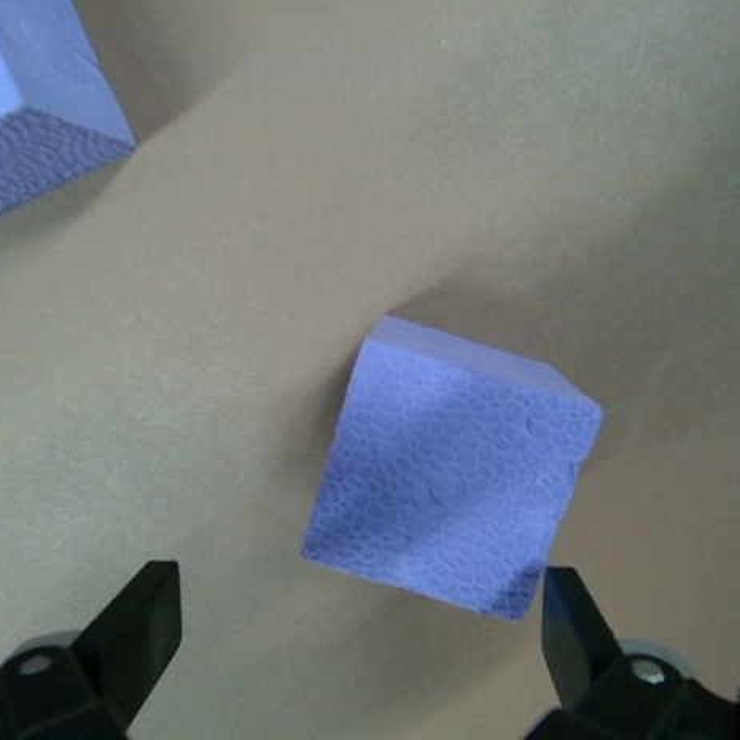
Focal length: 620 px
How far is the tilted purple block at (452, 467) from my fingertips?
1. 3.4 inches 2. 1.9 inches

2

